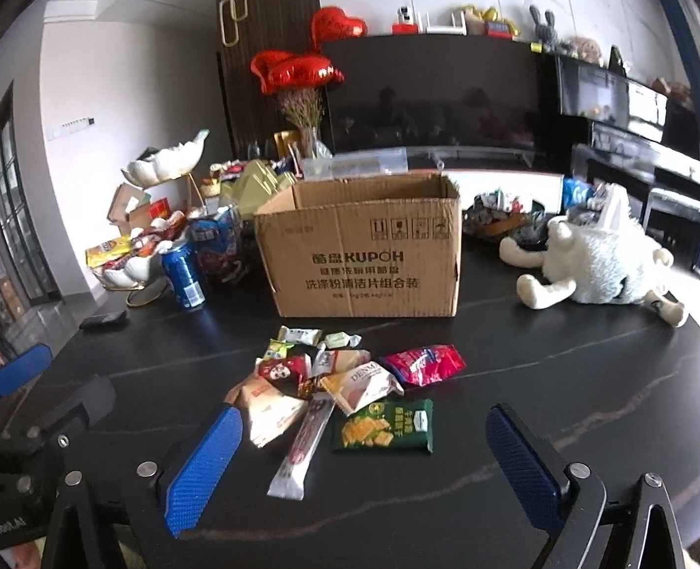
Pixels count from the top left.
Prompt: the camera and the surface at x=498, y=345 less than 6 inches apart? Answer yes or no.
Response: no

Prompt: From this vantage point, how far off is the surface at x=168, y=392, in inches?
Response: about 12.4 inches

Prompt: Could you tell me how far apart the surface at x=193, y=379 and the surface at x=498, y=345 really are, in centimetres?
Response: about 36.9 centimetres

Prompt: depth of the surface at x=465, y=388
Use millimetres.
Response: about 272 millimetres

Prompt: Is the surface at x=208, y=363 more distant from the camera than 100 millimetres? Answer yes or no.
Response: yes

